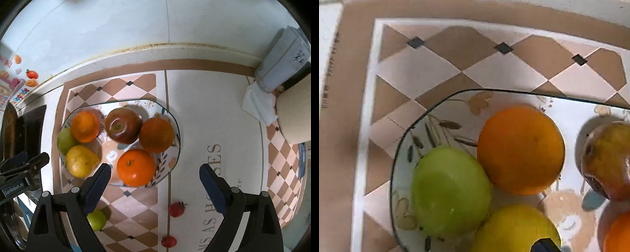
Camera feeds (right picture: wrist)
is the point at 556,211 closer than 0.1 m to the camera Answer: No
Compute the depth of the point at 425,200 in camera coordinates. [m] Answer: ~0.170 m
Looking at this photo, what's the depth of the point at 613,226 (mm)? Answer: ~209 mm
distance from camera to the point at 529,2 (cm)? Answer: ~29.0 cm
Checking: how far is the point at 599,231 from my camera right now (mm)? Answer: ~227 mm
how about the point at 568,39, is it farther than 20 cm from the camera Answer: Yes
